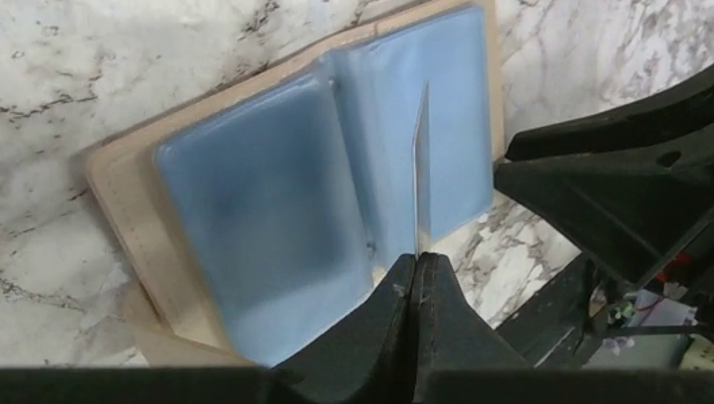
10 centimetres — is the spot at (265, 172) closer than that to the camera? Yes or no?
No
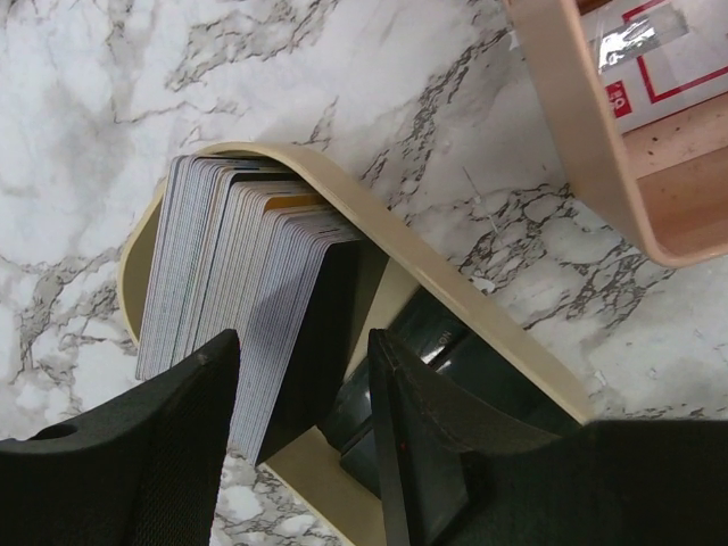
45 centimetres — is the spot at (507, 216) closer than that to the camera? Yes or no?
Yes
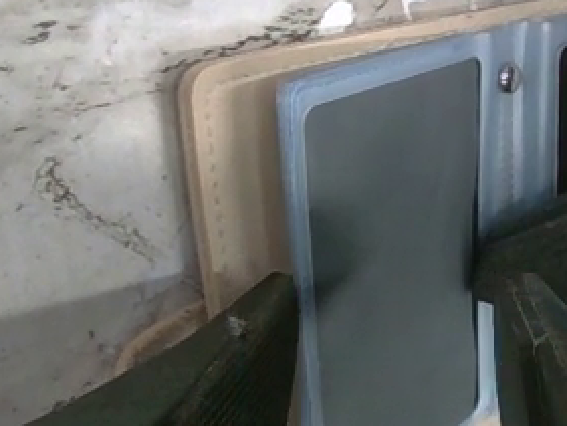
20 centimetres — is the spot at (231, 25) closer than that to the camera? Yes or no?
Yes
